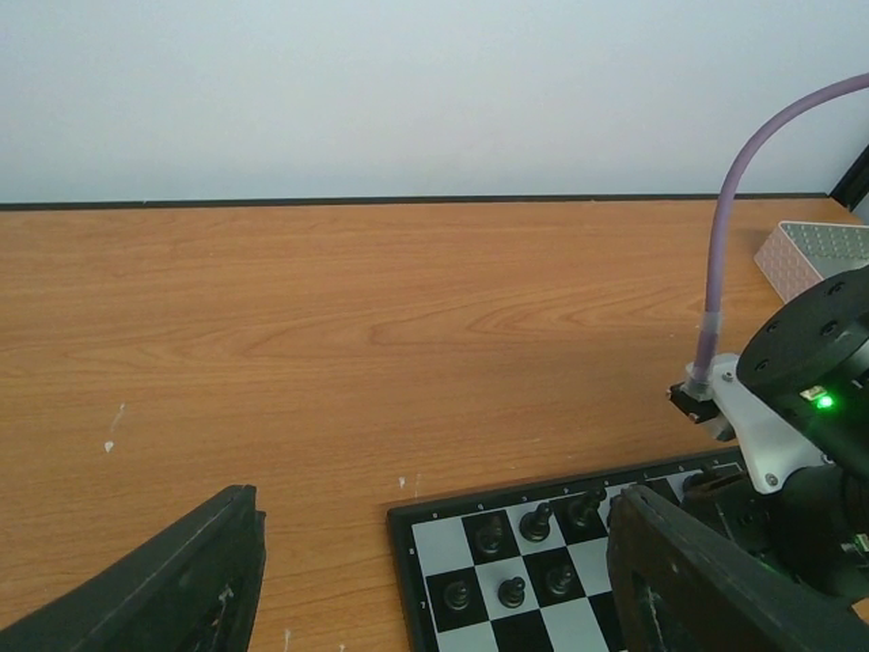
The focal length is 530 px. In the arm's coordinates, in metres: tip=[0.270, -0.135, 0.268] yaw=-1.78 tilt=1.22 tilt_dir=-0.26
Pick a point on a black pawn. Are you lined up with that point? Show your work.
Black pawn: at (535, 522)
Spot straight below the gripper: below the image
Offset right in the image ≈ 0.093 m
Offset up in the image ≈ 0.108 m
Image right, in the arm's axes = (cos(yaw), sin(yaw)) = (cos(-1.78), sin(-1.78)) = (-0.208, -0.978)
Image up, in the arm's axes = (-sin(yaw), cos(yaw)) = (0.978, -0.208)
Move = offset right × image right + offset up × image up = 0.093 × (-0.208, -0.978) + 0.108 × (0.978, -0.208) = (0.086, -0.113) m
Goal = tip + move = (0.270, -0.135) + (0.086, -0.113) = (0.356, -0.248) m
Length of the move = √(0.086² + (-0.113)²) = 0.142 m
Lined up (within 0.02 m)? 0.142 ≥ 0.02, so no
